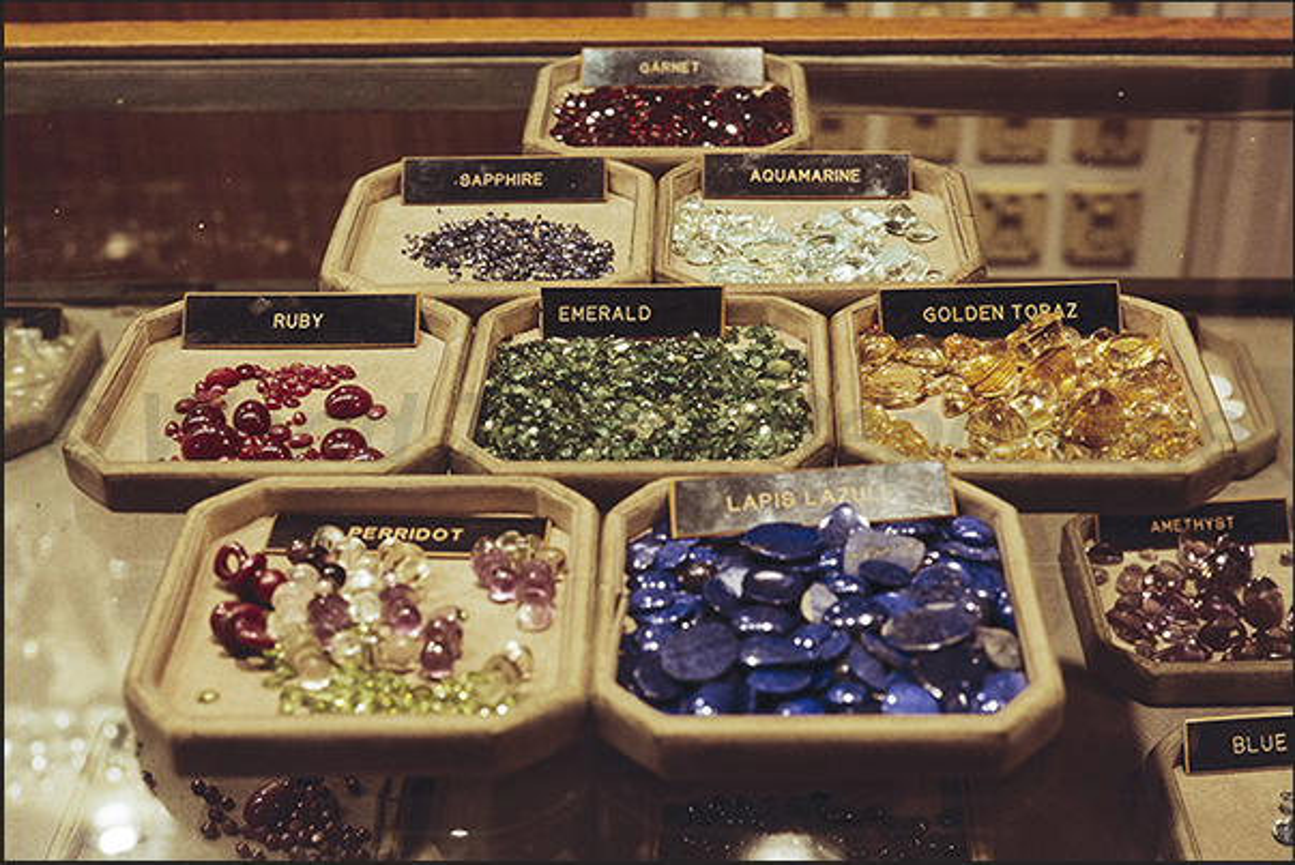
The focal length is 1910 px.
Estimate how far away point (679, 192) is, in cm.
99.5
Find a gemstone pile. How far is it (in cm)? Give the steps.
Pixel: (823, 621)
Endpoints: (630, 621), (1012, 617)
Size in the image = √((1012 − 630)² + (621 − 617)²) = 382 px
Real size ≈ 14.0 cm
Distance from the camera = focal length × real size ÷ size in the image = 1910 × 14.0 ÷ 382 = 70.0 cm
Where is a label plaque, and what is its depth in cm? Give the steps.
Pixel: (406, 531)
Endpoints: (271, 529), (548, 531)
Size in the image = √((548 − 271)² + (531 − 529)²) = 277 px
Real size ≈ 11.0 cm
Distance from the camera = focal length × real size ÷ size in the image = 1910 × 11.0 ÷ 277 = 75.8 cm
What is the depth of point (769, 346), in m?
0.874
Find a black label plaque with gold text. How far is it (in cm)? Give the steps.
Pixel: (997, 308)
Endpoints: (879, 312), (1117, 303)
Size in the image = √((1117 − 879)² + (312 − 303)²) = 238 px
Real size ≈ 10.9 cm
Distance from the camera = focal length × real size ÷ size in the image = 1910 × 10.9 ÷ 238 = 87.5 cm
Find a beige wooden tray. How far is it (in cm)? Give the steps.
Pixel: (331, 735)
Endpoints: (125, 679), (589, 610)
Size in the image = √((589 − 125)² + (679 − 610)²) = 469 px
Real size ≈ 16.9 cm
Distance from the camera = focal length × real size ÷ size in the image = 1910 × 16.9 ÷ 469 = 68.8 cm
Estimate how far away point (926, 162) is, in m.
1.005
